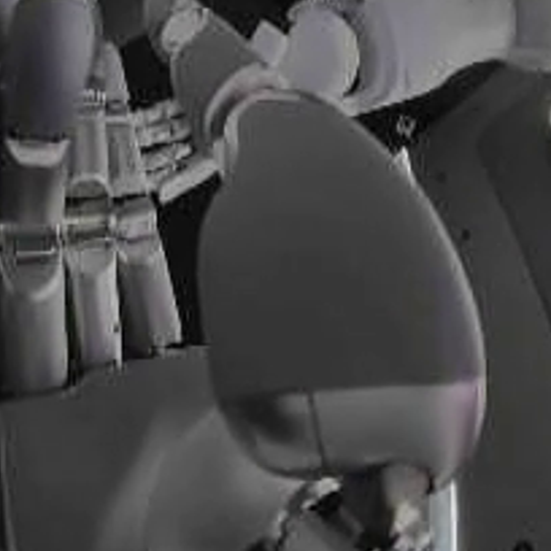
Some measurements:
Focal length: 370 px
Input: Which of these two is further from the camera: point x=509, y=155, point x=476, y=109? Format: JSON
Output: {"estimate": "point x=476, y=109"}
Input: From where this photo was taken, how far away is point x=487, y=174? Use meters. Format: JSON
Output: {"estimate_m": 2.17}
Input: Work out how far point x=457, y=198 is from point x=487, y=174. Use meters. Format: JSON
Output: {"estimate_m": 0.23}
Input: Next, the distance between point x=476, y=109 and point x=509, y=155. Use meters. Format: JSON
Output: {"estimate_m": 0.48}
Input: Less than 1 metre between the lens and point x=457, y=198? Format: JSON
Output: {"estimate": false}
